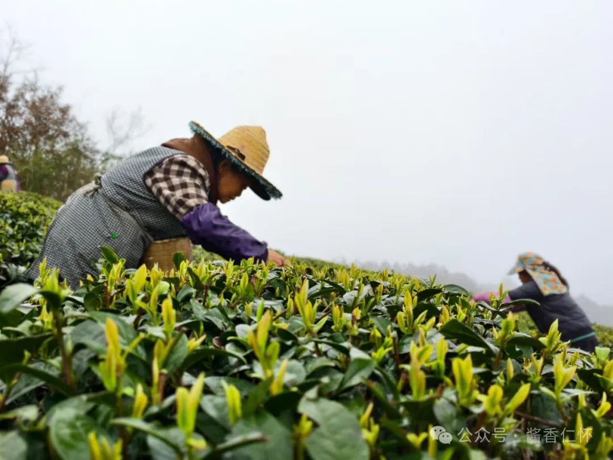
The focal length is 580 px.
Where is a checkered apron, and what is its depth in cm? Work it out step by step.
Location: (108, 220)
Opposite edges: (29, 279), (180, 153)
Size in the image = sqrt((180 - 29)^2 + (279 - 153)^2) = 197 px
Actual size: about 63.2 cm
Depth = focal length * actual size / size in the image = 580 * 63.2 / 197 = 186.1 cm
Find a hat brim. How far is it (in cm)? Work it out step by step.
Location: (252, 174)
Opposite edges: (190, 121), (277, 199)
Size in the image = sqrt((277 - 190)^2 + (199 - 121)^2) = 117 px
Actual size: about 41.1 cm
Depth = focal length * actual size / size in the image = 580 * 41.1 / 117 = 203.7 cm
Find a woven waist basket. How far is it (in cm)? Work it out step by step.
Location: (166, 253)
Opposite edges: (143, 260), (190, 244)
Size in the image = sqrt((190 - 143)^2 + (260 - 244)^2) = 50 px
Actual size: about 17.0 cm
Depth = focal length * actual size / size in the image = 580 * 17.0 / 50 = 197.2 cm
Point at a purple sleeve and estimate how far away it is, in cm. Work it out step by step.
Location: (221, 235)
Opposite edges: (184, 215), (267, 258)
Size in the image = sqrt((267 - 184)^2 + (258 - 215)^2) = 93 px
Actual size: about 27.8 cm
Depth = focal length * actual size / size in the image = 580 * 27.8 / 93 = 173.4 cm
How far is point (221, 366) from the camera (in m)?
0.927
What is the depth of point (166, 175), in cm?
182.6
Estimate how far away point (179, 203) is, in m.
1.783
